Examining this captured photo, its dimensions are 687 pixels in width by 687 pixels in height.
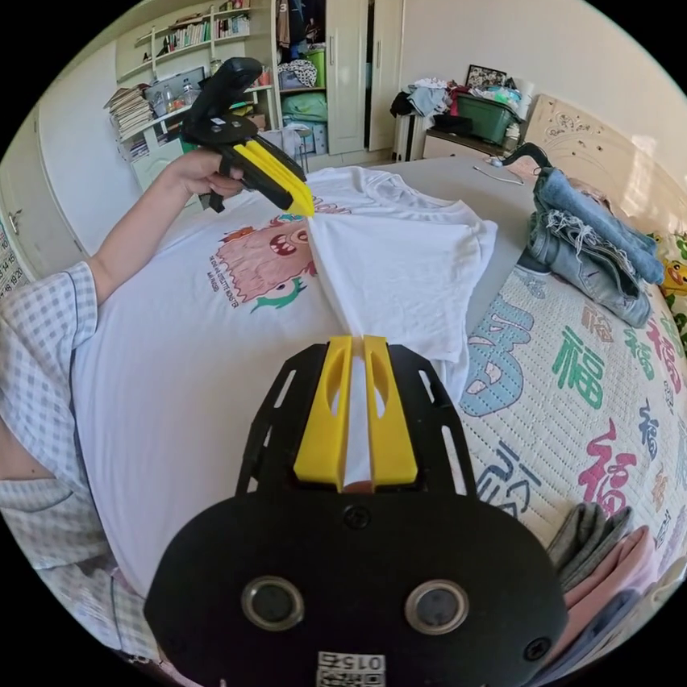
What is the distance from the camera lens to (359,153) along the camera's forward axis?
7.639ft

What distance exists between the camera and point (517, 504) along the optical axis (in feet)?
0.49

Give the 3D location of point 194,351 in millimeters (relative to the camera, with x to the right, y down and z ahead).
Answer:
(-188, 10, 253)

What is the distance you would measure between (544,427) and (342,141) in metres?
3.21

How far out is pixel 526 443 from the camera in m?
0.18

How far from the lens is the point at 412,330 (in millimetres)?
254

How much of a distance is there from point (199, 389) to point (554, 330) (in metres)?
0.50

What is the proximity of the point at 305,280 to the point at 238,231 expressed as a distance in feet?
0.75

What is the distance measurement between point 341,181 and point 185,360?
1.858ft

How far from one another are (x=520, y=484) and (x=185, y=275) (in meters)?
0.55

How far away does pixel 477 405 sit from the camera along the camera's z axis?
0.21m

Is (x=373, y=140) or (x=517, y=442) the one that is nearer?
(x=517, y=442)

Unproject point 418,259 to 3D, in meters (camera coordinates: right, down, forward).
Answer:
(0.113, -0.129, 0.321)

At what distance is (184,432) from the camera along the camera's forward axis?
20.0 centimetres

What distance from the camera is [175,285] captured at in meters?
0.32

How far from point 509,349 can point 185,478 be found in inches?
15.81

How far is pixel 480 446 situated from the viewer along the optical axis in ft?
0.61

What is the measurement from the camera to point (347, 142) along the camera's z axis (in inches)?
84.44

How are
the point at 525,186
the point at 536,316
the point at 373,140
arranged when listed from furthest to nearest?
1. the point at 373,140
2. the point at 525,186
3. the point at 536,316

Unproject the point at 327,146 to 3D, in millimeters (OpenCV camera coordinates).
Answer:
(-237, -2380, 2148)

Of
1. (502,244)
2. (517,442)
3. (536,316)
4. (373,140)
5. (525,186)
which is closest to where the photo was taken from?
(517,442)

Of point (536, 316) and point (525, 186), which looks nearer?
point (536, 316)
